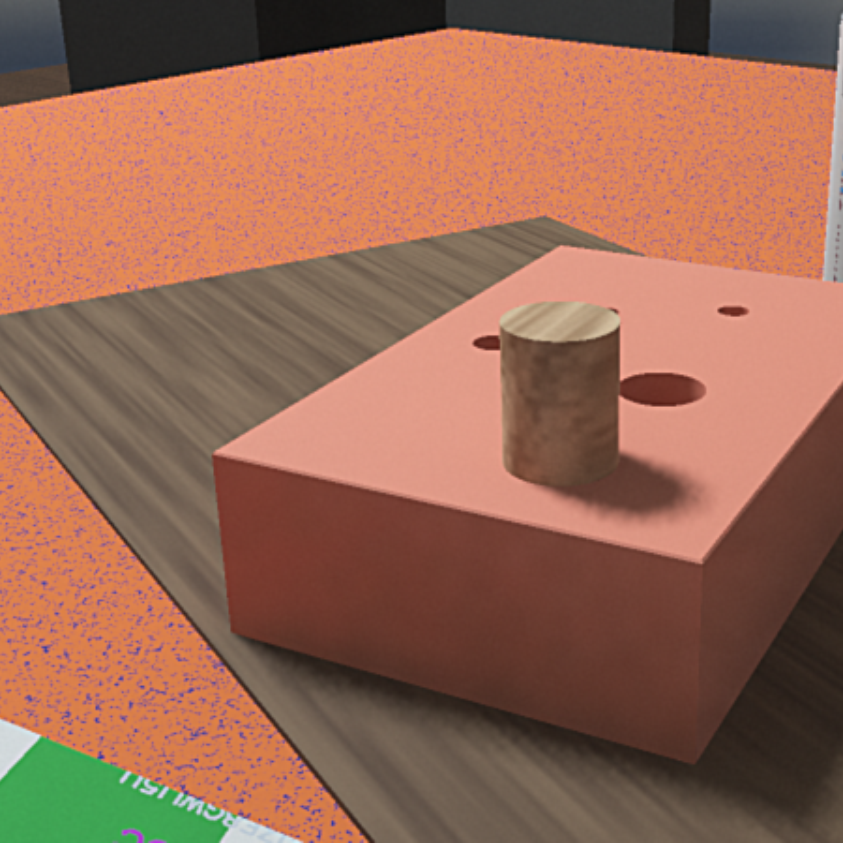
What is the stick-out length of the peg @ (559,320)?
1.2 inches.
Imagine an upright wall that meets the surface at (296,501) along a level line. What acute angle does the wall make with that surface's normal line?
90 degrees.
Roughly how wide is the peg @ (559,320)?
0.9 inches.
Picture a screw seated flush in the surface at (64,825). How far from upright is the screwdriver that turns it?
17 degrees.
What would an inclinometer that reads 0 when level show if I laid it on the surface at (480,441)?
0 degrees.
